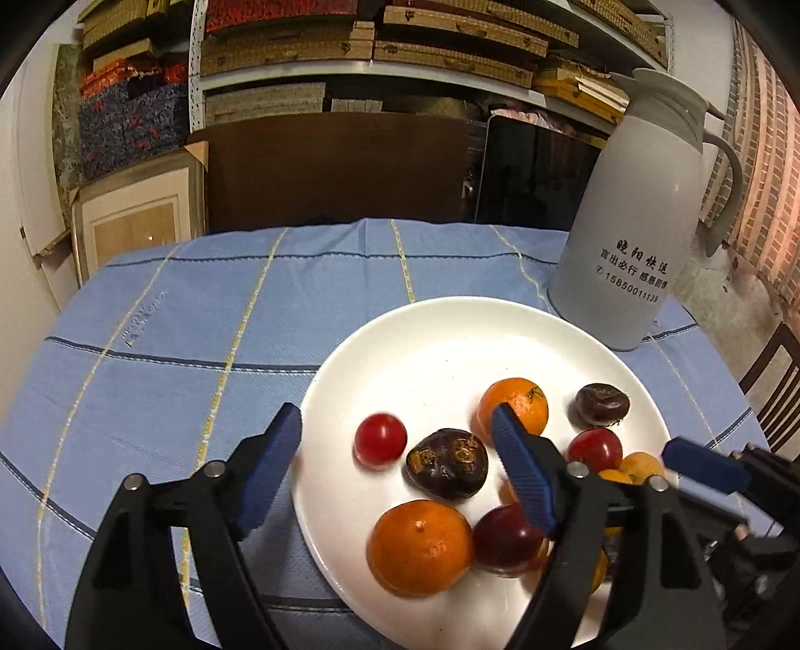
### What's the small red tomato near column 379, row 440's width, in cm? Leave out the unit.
2.8

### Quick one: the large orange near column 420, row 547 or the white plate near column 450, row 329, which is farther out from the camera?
white plate

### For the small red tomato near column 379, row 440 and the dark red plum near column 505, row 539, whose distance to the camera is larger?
small red tomato

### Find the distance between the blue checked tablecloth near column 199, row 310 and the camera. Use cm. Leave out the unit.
26.2

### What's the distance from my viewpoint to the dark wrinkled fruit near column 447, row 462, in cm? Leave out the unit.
14.7

